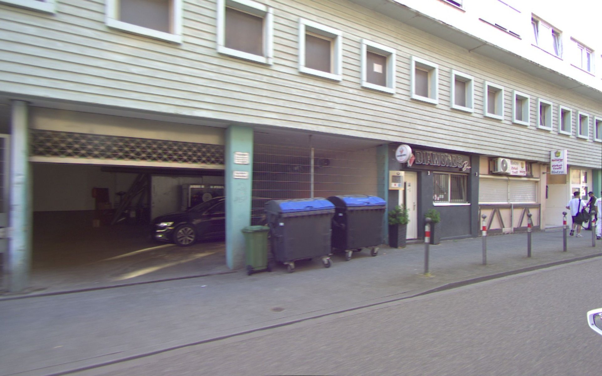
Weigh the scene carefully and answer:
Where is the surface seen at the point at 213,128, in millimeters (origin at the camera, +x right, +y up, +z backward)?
(-2004, 1337, -6912)

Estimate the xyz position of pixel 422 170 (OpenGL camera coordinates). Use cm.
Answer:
(378, 61, -980)

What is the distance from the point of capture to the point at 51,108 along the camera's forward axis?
545 centimetres

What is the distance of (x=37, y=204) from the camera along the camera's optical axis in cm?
1324

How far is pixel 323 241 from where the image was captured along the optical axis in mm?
6675

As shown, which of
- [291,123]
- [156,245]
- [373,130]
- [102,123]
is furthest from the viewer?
[156,245]

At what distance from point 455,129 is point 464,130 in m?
0.54

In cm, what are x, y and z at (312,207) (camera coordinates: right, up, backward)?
(18, -35, -635)

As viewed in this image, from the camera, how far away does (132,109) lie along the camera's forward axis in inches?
229

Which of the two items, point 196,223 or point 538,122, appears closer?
point 196,223

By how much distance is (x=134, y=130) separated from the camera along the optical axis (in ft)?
20.0

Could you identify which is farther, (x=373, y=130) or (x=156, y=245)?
(x=156, y=245)

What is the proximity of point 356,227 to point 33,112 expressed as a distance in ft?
21.5

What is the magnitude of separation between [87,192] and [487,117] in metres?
17.1

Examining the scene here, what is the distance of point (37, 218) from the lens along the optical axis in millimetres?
13264

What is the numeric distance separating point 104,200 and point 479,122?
53.9ft

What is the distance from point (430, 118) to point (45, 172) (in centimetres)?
1563

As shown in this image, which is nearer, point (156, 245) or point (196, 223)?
point (156, 245)

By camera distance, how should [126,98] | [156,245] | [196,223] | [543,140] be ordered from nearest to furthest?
[126,98] < [156,245] < [196,223] < [543,140]

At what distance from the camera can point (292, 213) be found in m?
6.22

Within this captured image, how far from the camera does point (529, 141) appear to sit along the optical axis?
501 inches

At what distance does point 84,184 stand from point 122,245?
7.19 metres

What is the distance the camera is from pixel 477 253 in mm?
7806
